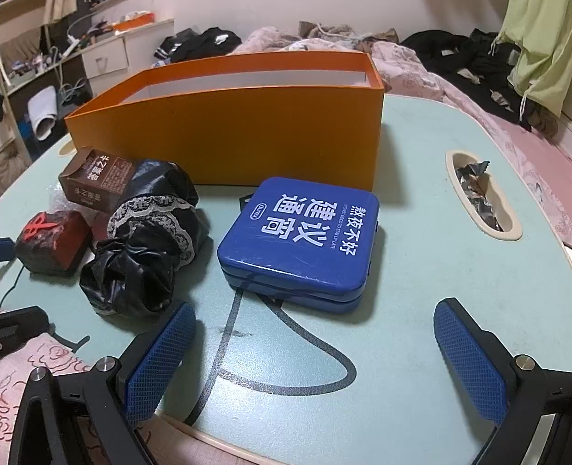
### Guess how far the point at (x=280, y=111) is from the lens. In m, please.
about 0.144m

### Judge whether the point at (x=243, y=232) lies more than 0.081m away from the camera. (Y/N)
Y

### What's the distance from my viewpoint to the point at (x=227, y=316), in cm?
about 12.4cm

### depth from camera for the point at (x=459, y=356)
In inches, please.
about 3.1in

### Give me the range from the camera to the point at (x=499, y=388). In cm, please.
about 5.1cm

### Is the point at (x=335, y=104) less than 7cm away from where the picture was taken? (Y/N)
N

